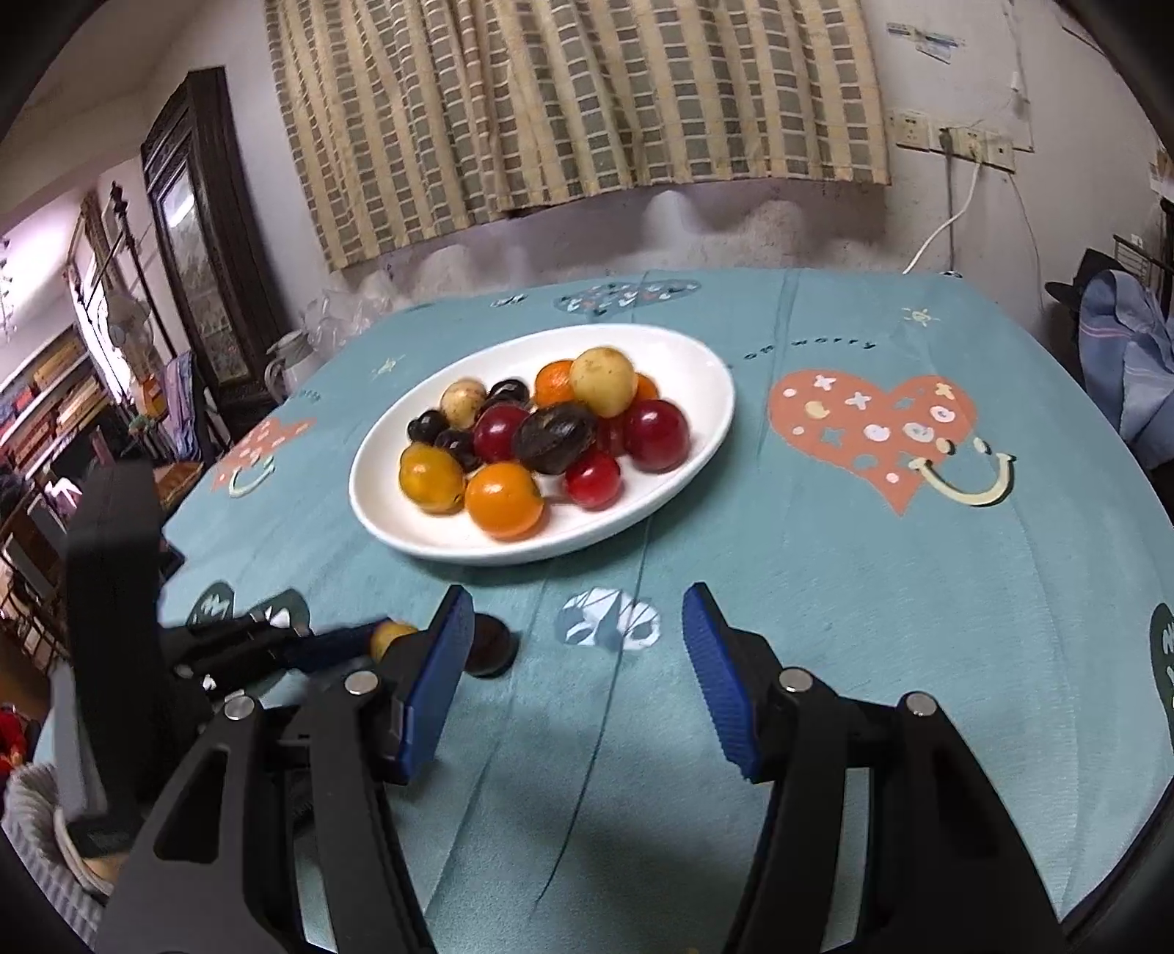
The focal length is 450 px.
<question>Does the large dark wrinkled fruit at (552, 439) measure less than 5.5 cm from side to side? Return a boolean.</question>
<answer>True</answer>
<question>Which is closer to the camera if you compare the yellow fruit at (601, 372) and the white plate at (690, 376)?</question>
<answer>The yellow fruit</answer>
<question>Along the viewing direction, how far away is the large dark wrinkled fruit at (552, 439), in centimetres?</question>
<answer>22 cm</answer>
